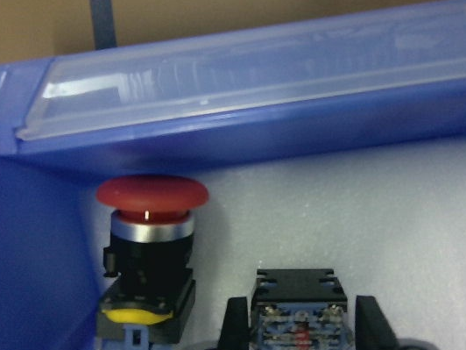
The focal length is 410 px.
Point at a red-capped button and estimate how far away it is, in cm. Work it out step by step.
Pixel: (149, 199)
Endpoints: (97, 199), (208, 199)
Span in pixels = 208 - 97 = 111 px
Physical span ≈ 3.8 cm
Distance = focal length * physical span / span in pixels = 410 * 3.8 / 111 = 14.0 cm
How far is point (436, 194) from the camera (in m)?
0.17
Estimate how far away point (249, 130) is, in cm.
13.5
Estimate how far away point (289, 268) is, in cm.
17.5
